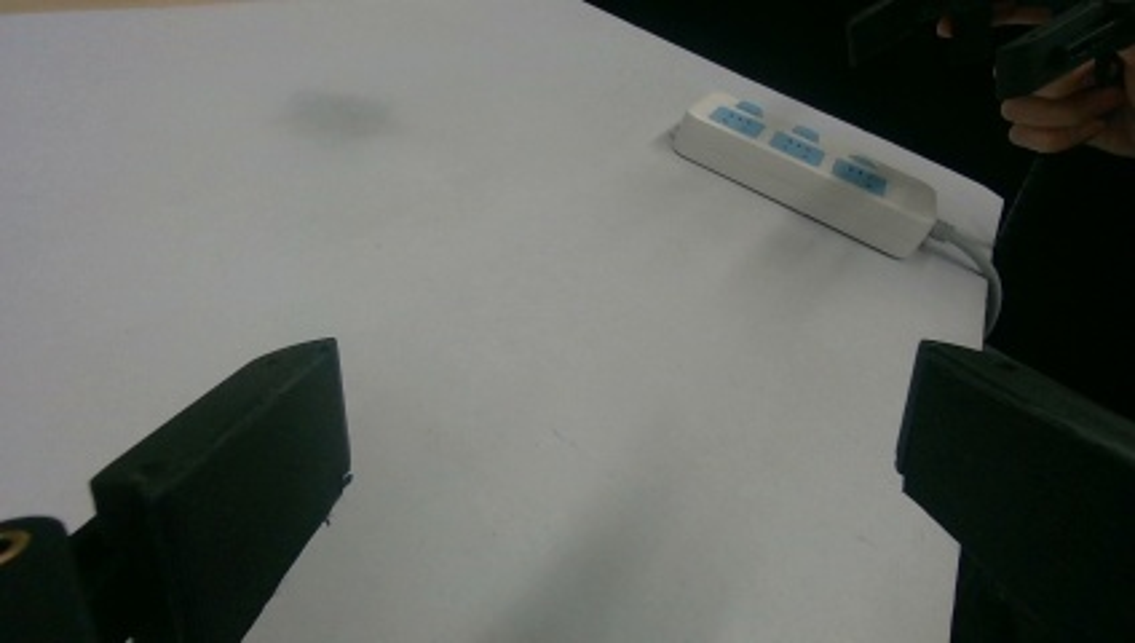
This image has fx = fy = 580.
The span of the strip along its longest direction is 162 mm.
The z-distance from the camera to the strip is 355 mm.
